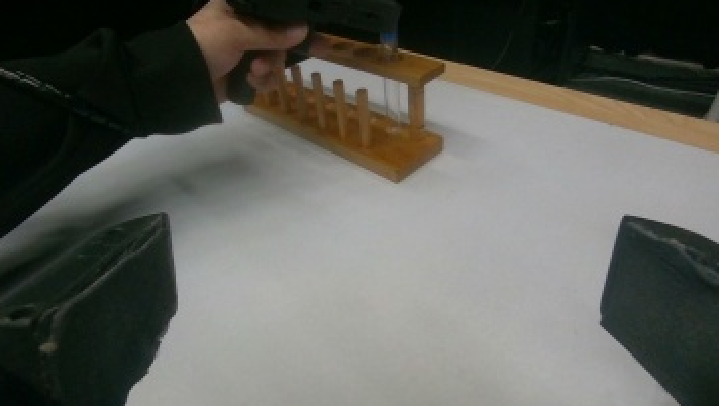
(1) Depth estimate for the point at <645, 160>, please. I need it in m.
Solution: 0.382 m
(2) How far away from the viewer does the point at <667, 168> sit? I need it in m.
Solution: 0.370 m
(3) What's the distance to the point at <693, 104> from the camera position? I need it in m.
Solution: 1.618 m
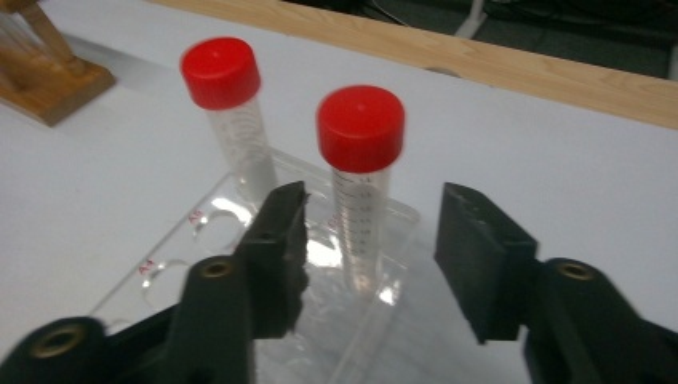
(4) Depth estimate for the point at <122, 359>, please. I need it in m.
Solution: 0.062 m
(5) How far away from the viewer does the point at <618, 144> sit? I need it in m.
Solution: 0.234 m
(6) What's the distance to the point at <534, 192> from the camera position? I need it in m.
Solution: 0.215 m
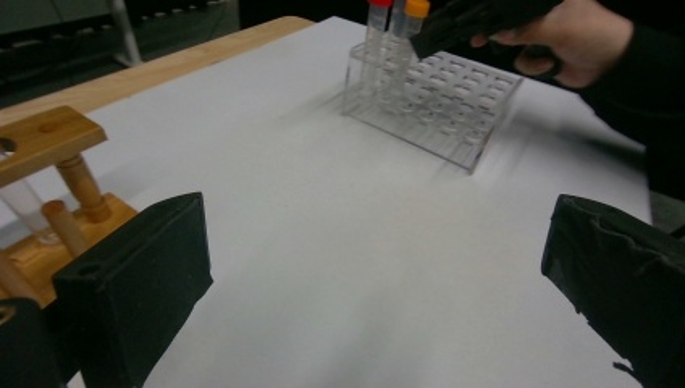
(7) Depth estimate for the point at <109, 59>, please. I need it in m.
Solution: 1.650 m
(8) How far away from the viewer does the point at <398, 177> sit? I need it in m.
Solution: 0.322 m
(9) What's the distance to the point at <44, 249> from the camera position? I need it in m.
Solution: 0.208 m
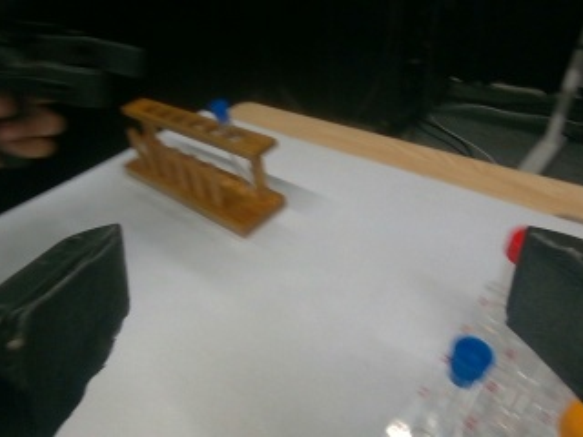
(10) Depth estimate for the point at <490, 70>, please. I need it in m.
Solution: 1.996 m
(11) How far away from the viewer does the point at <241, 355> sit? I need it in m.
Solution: 0.307 m
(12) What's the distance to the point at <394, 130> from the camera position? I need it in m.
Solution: 1.744 m
